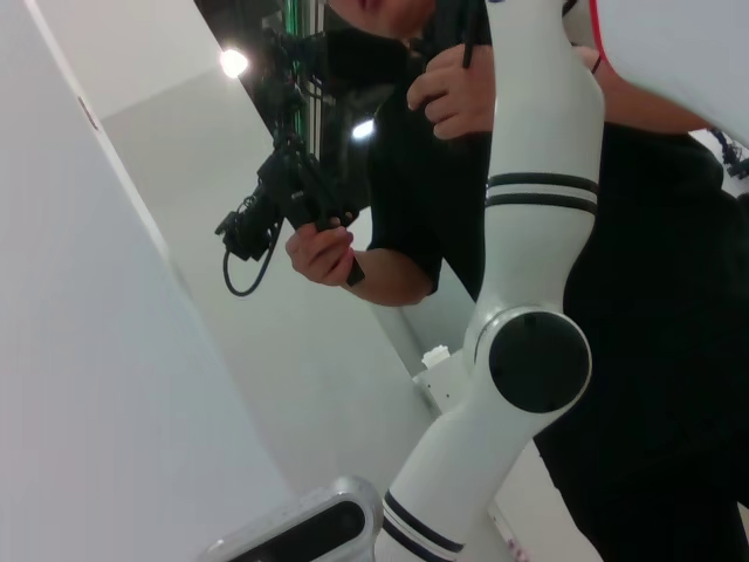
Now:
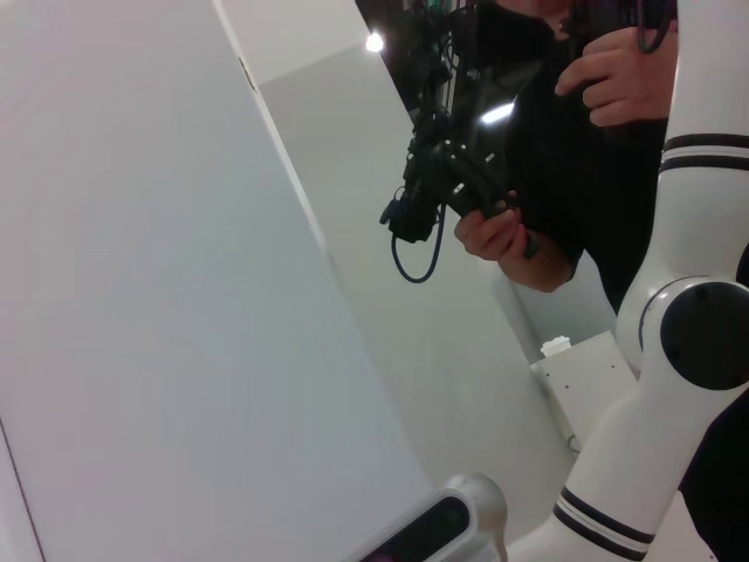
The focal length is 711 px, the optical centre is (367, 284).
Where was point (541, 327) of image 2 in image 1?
[425, 337]
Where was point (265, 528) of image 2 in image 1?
out of view
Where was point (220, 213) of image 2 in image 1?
[67, 262]
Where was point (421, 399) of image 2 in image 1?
[308, 423]
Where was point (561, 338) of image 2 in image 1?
[439, 348]
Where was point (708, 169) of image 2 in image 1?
[529, 206]
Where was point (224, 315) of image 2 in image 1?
[78, 370]
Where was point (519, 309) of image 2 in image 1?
[400, 319]
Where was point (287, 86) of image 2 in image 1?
[143, 113]
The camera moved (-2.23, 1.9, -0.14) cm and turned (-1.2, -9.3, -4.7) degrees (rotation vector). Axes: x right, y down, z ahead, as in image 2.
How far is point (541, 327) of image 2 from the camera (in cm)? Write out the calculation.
Match in image 1: (425, 337)
Lens distortion: small
Without the rotation = (425, 337) rotated by (1.2, 9.3, 4.7) degrees = (539, 333)
Parallax in y = 333 − 327 = 6 px, too small to triangulate
Depth ≈ 403.4 cm
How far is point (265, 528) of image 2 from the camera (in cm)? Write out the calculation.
Match in image 1: out of view, so can't triangulate
Depth ≈ 70.9 cm
